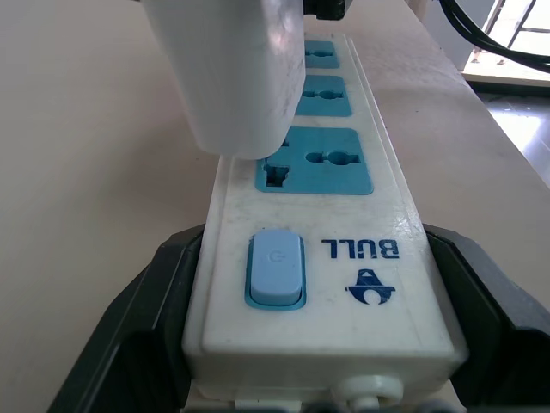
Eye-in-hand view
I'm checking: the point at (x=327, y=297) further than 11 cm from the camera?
no
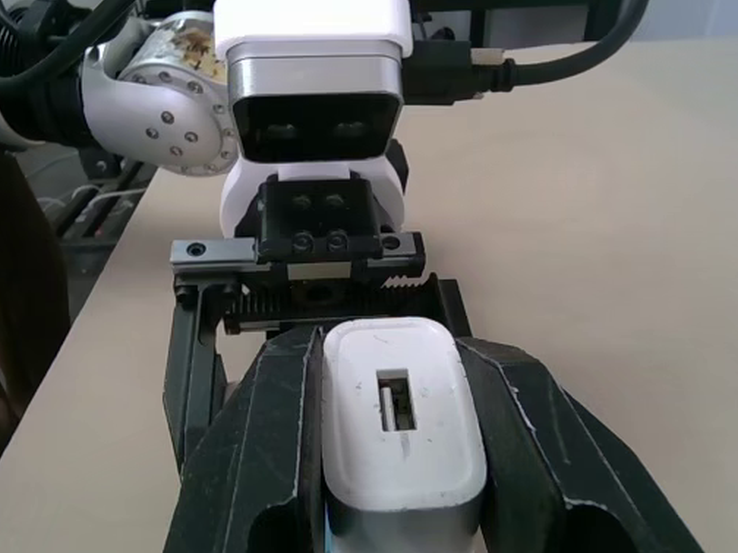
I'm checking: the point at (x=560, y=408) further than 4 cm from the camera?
yes
